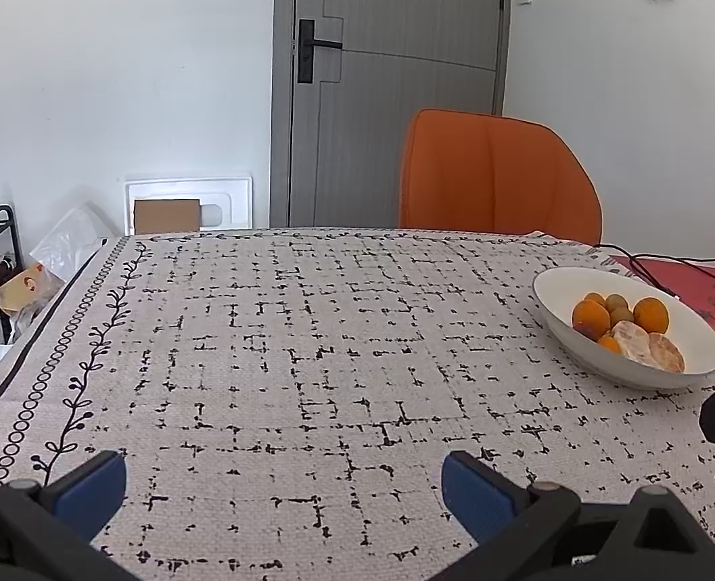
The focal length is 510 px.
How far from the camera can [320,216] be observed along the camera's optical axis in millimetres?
1900

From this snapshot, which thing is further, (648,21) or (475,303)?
(648,21)

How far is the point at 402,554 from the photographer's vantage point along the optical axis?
223 mm

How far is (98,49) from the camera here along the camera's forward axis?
1461 millimetres

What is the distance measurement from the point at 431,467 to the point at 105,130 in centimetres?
174.8

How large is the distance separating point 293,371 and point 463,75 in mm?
1752

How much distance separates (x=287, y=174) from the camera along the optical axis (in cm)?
180.8

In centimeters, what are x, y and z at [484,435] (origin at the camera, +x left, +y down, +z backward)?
(-8.5, 9.3, -31.4)

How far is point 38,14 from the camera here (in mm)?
1336

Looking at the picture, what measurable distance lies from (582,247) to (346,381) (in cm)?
51.9

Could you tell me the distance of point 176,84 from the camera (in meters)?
1.590

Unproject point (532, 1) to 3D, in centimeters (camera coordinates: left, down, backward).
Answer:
(-67.1, -105.7, -154.7)

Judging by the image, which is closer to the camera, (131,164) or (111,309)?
(111,309)

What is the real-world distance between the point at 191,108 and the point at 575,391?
1.643 meters

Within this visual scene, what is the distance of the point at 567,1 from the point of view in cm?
135.8

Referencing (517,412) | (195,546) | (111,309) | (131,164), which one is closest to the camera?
(195,546)

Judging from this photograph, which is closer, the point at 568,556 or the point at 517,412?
the point at 568,556

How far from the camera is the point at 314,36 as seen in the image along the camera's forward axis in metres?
1.620

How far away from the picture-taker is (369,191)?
1898 mm

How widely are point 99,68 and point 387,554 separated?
1.816 meters

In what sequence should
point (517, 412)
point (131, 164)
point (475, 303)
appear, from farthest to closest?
point (131, 164), point (475, 303), point (517, 412)

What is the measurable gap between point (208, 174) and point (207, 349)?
4.989 ft

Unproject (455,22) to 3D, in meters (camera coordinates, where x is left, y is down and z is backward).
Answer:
(-0.400, -1.018, -1.702)
